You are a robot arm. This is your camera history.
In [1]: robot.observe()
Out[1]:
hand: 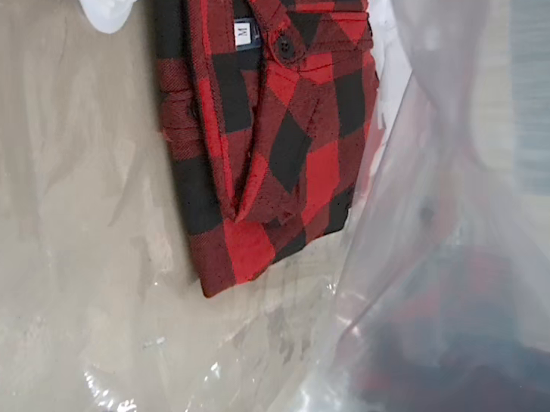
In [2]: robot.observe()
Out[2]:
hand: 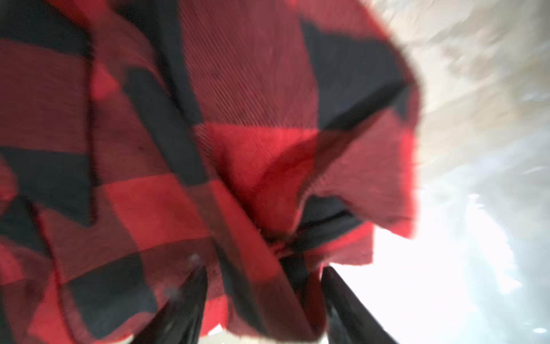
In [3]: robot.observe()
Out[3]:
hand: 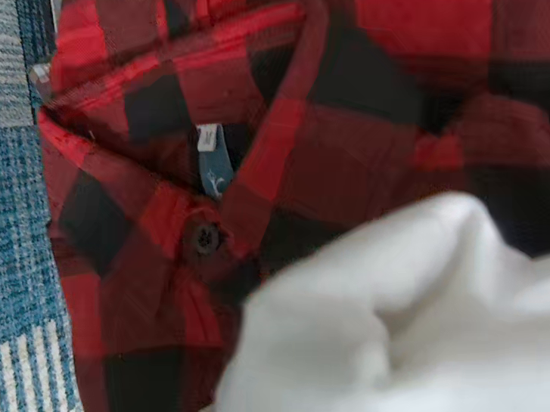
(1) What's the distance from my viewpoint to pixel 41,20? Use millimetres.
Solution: Around 388 millimeters
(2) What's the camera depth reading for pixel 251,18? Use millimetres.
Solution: Around 173 millimeters
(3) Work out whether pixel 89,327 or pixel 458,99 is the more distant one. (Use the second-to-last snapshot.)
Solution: Pixel 458,99
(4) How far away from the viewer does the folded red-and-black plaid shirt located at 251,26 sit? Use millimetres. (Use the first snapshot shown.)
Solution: Around 274 millimeters
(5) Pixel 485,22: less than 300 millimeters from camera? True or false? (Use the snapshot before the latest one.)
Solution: True
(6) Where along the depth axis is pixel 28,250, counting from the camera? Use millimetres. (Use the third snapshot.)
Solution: Around 375 millimeters
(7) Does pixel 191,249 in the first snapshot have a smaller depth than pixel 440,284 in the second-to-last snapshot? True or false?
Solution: False
